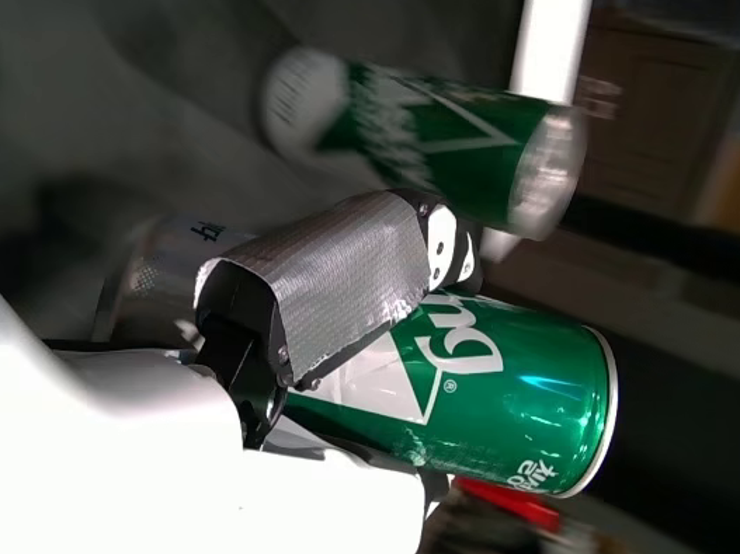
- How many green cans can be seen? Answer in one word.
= Two
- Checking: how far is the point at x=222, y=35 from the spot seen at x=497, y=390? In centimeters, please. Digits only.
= 17.5
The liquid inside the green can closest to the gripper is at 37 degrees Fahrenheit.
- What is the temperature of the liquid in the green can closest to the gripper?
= The liquid in that can is at 37 degrees Fahrenheit.
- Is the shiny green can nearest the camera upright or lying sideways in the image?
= Lying sideways
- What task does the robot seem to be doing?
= Picking up a drink can
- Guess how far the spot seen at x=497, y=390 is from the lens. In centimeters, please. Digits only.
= 13.6
